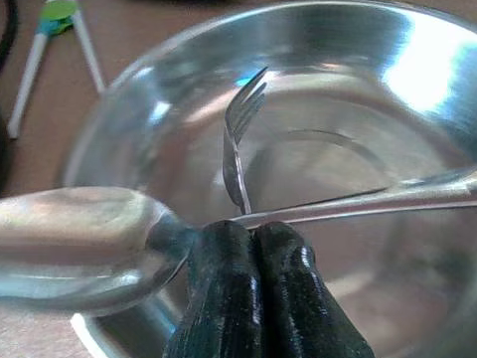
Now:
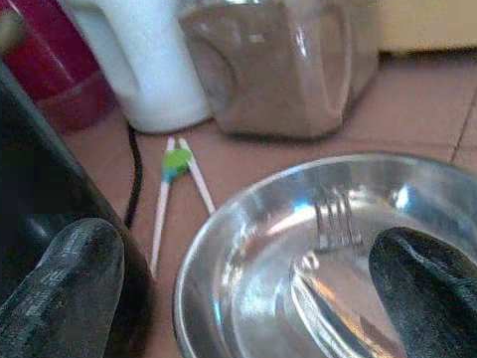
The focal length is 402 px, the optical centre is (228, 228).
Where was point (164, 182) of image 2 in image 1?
[40, 35]
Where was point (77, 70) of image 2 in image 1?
out of view
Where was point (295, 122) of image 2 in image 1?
out of view
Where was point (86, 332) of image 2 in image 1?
on the gripper
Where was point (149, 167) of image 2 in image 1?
[25, 21]
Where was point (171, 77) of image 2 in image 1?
out of view
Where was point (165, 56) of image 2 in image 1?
out of view
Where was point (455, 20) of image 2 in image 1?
out of view
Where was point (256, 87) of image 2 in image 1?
out of view
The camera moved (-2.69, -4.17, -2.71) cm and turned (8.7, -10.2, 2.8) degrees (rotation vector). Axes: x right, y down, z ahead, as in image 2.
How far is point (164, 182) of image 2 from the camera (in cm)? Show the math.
Same point in image 1: (40, 35)
Lens distortion: small
Corrected for the turn = (40, 35) rotated by (-8.7, 10.2, -2.8) degrees = (122, 121)
Shift in y = 121 - 182 = -61 px
Pixels from centre = 121 - 228 = -107 px
Depth = (focal length · move down - pixels from centre · move ahead) / shift = (402 · (-4.17) - (-107) · (-2.71)) / (-61) = (-1676.34 - 289.97) / (-61) = -1966.31 / (-61) = 32.2 cm
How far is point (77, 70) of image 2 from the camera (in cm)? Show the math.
Same point in image 1: out of view, so can't triangulate
Depth ≈ 40.5 cm
